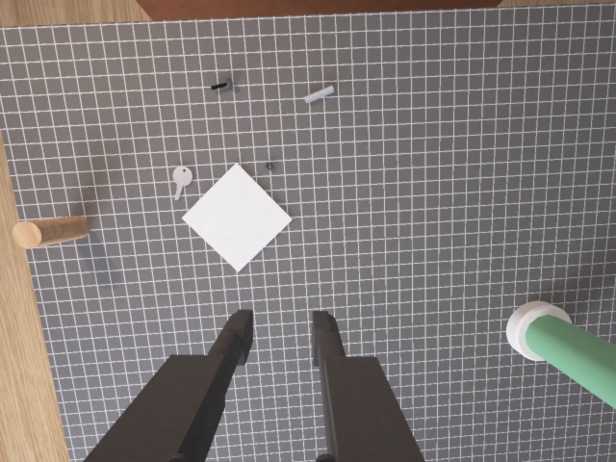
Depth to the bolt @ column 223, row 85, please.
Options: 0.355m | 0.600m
0.355m
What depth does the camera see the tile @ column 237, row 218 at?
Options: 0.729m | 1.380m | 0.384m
0.384m
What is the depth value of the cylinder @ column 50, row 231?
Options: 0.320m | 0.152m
0.320m
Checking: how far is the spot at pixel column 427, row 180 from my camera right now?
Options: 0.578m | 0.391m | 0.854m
0.391m
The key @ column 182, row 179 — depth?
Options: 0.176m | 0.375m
0.375m
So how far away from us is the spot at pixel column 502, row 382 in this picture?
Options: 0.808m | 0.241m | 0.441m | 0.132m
0.441m
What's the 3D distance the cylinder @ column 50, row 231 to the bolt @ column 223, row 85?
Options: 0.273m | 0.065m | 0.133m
0.273m
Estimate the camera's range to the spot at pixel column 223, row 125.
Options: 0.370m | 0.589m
0.370m
